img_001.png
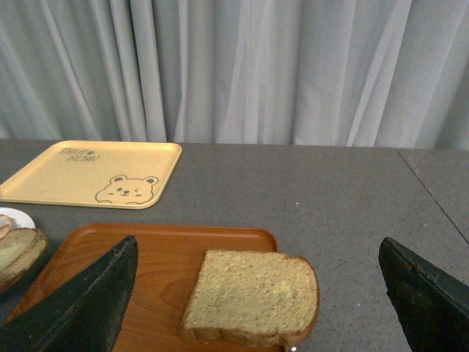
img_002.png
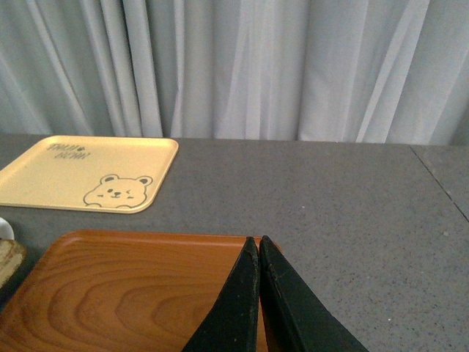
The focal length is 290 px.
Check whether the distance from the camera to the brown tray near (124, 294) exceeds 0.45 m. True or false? False
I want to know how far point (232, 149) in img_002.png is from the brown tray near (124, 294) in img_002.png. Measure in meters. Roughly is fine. Straight line: 0.36 m.
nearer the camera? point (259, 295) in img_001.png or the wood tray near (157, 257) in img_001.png point (259, 295) in img_001.png
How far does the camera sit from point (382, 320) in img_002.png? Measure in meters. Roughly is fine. 0.31 m from the camera.
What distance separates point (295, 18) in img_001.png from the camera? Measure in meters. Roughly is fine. I'd estimate 0.54 m.
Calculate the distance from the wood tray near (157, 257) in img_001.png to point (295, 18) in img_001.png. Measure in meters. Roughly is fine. Roughly 0.49 m in a straight line.
